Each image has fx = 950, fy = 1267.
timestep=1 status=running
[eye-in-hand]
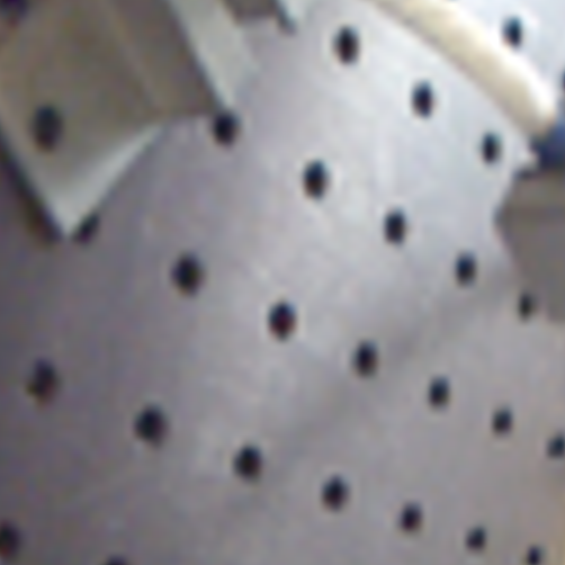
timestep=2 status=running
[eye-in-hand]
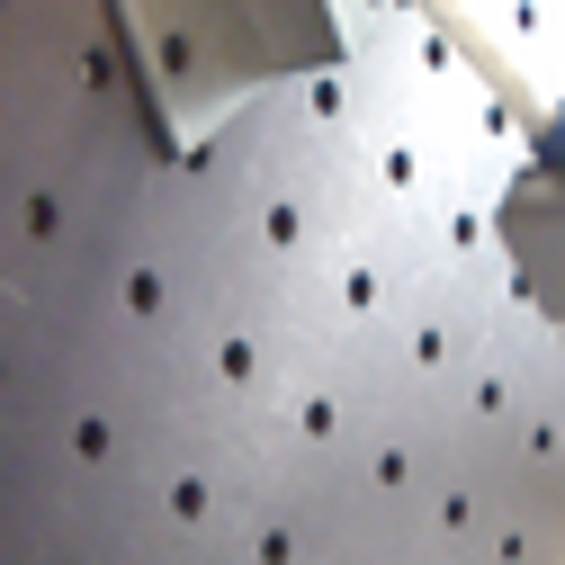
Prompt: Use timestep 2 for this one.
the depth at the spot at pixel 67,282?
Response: About 175 millimetres

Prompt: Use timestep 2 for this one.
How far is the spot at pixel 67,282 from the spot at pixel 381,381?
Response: About 78 millimetres

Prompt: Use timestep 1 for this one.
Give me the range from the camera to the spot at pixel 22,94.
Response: About 163 millimetres

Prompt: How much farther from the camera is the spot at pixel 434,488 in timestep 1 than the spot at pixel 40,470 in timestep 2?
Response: 53 millimetres

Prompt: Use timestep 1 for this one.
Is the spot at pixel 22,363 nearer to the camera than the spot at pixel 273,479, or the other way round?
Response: The spot at pixel 22,363

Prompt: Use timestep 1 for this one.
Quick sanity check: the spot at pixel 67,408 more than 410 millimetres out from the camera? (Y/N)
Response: N

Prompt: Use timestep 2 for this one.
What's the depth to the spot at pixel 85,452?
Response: About 179 millimetres

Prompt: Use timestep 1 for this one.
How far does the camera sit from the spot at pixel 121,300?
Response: About 180 millimetres

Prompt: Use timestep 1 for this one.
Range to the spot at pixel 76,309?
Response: About 175 millimetres

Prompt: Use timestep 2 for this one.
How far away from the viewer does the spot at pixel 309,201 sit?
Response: About 204 millimetres

